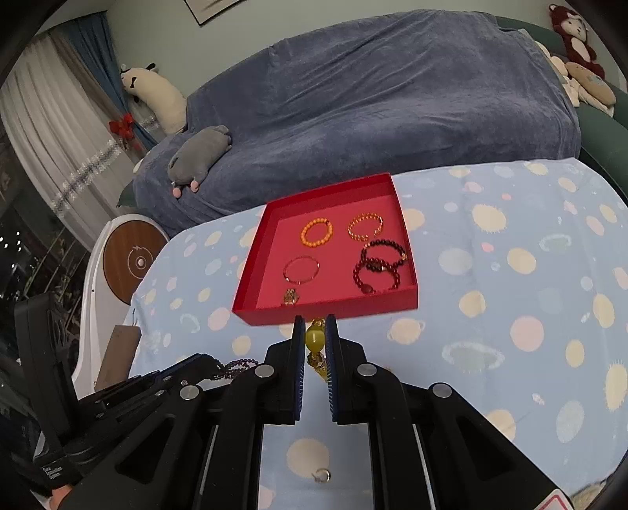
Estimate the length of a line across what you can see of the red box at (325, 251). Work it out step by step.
Real size ≈ 25.2 cm
Opposite edges: (245, 263), (408, 239)
Apparent size = √((408 - 245)² + (263 - 239)²) = 165 px
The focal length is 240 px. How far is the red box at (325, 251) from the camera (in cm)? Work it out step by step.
Depth = focal length × real size / apparent size = 240 × 25.2 / 165 = 36.7 cm
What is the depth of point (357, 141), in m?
0.79
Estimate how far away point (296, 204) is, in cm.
46.2
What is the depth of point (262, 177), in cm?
93.7
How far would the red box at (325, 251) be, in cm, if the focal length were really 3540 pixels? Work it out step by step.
Depth = focal length × real size / apparent size = 3540 × 25.2 / 165 = 540.7 cm
